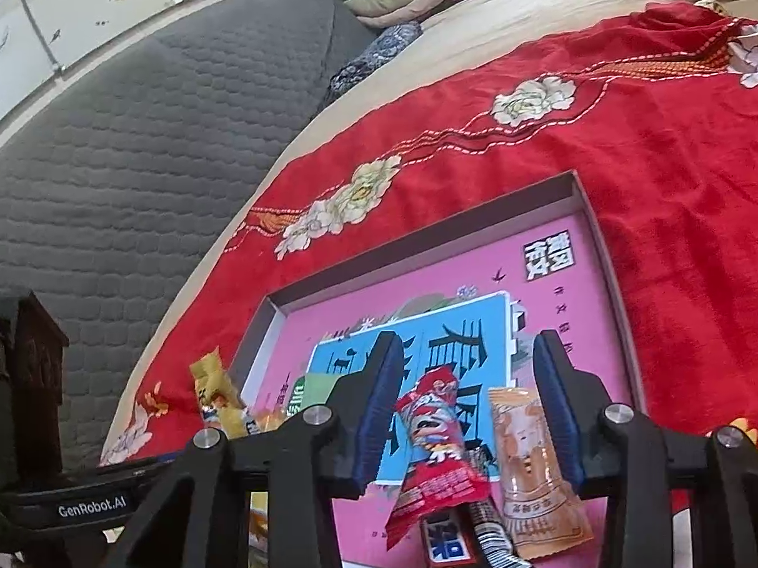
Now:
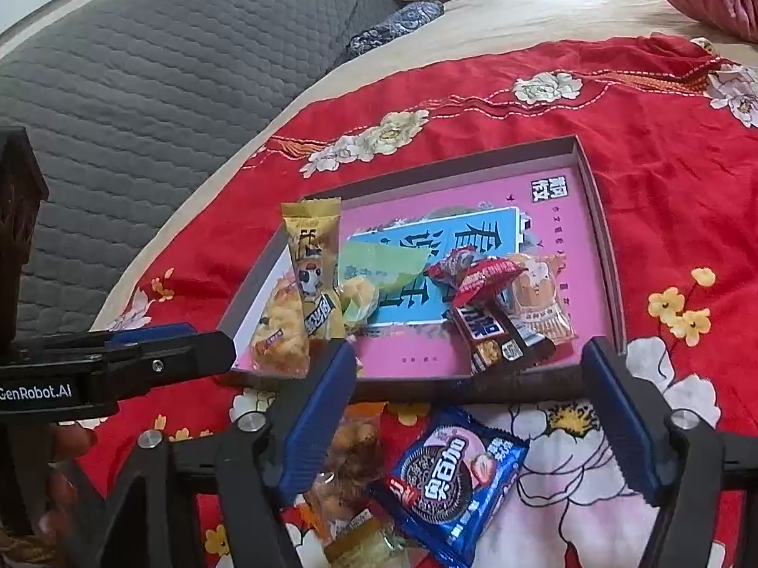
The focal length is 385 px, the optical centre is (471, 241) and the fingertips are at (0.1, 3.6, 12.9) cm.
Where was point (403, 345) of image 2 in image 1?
[373, 513]
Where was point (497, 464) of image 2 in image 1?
out of view
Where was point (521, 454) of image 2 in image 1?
out of view
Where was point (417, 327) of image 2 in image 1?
[386, 489]
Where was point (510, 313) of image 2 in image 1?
[488, 509]
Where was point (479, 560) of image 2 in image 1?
out of view
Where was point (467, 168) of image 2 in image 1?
[438, 239]
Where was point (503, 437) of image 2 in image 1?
out of view
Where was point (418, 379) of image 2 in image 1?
out of view
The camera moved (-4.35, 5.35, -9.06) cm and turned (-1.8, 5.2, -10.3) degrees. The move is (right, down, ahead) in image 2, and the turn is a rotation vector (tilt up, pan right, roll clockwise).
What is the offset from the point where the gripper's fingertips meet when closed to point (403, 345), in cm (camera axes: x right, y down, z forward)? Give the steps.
Same point in image 1: (373, 513)
Lens distortion: too large to triangulate
Estimated depth ≈ 24.5 cm
Right of the camera ≈ -4.5 cm
Down from the camera ≈ 6.9 cm
From the fingertips = (right, down, depth) − fingertips = (-4.5, 6.9, 24.5) − (0.1, 3.6, 12.9) = (-4.6, 3.3, 11.6) cm
Between the fingers? no
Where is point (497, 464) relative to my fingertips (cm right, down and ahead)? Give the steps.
Same point in image 1: out of view, so can't triangulate
Estimated depth ≈ 15.6 cm
Right of the camera ≈ 1.2 cm
Down from the camera ≈ 10.3 cm
From the fingertips = (right, down, depth) − fingertips = (1.2, 10.3, 15.6) − (0.1, 3.6, 12.9) = (1.1, 6.7, 2.7) cm
Between the fingers? no
